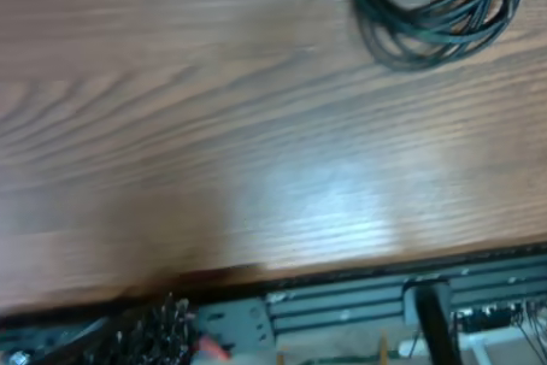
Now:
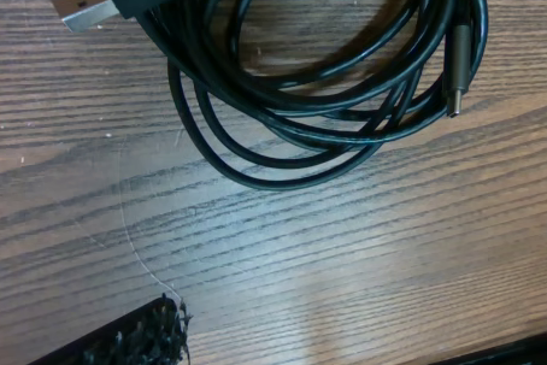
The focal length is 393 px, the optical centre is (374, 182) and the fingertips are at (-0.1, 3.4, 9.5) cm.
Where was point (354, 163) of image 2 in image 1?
[452, 56]
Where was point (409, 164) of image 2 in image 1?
[481, 76]
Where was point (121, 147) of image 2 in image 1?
[316, 57]
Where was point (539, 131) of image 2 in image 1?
out of view
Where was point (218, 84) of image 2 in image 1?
[385, 11]
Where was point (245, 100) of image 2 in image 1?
[396, 18]
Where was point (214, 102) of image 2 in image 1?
[375, 27]
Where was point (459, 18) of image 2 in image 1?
out of view
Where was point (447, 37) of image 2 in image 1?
out of view
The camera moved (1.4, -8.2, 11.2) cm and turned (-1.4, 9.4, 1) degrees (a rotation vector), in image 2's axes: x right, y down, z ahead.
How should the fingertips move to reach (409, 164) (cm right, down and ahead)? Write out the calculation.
In image 1: (481, 76)
Lens distortion: small
Without the rotation = (481, 76) rotated by (1.4, -9.4, -1) degrees = (413, 68)
Shift in y = 68 - 164 = -96 px
Pixels from centre = 68 - 182 = -114 px
Depth = (focal length · move down - pixels from centre · move ahead) / shift = (393 · (-8.2) - (-114) · 11.2) / (-96) = (-3222.6 - (-1276.8)) / (-96) = -1945.8 / (-96) = 20.3 cm
Right of the camera = (x - centre x) · depth / focal length = (409 - 374) · 20.3 / 393 = 1.8 cm
Down from the camera = (y - centre y) · depth / focal length = (164 - 182) · 20.3 / 393 = -0.9 cm
Offset = (right, down, depth) - fingertips = (1.8, -0.9, 20.3) - (-0.1, 3.4, 9.5) = (1.9, -4.3, 10.8) cm
Between the fingers? no
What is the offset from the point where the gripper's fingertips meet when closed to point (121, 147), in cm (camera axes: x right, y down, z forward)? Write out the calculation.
In image 1: (316, 57)
Lens distortion: small
Without the rotation = (316, 57) rotated by (1.4, -9.4, -1) degrees = (245, 43)
Shift in x = 245 - 121 = 124 px
Pixels from centre = 245 - 374 = -129 px
Depth = (focal length · move right - pixels from centre · move ahead) / shift = (393 · 1.4 - (-129) · 11.2) / 124 = (550.2 - (-1444.8)) / 124 = 1995 / 124 = 16.1 cm
Right of the camera = (x - centre x) · depth / focal length = (121 - 374) · 16.1 / 393 = -10.4 cm
Down from the camera = (y - centre y) · depth / focal length = (147 - 182) · 16.1 / 393 = -1.4 cm
Offset = (right, down, depth) - fingertips = (-10.4, -1.4, 16.1) - (-0.1, 3.4, 9.5) = (-10.3, -4.8, 6.6) cm
Between the fingers? no
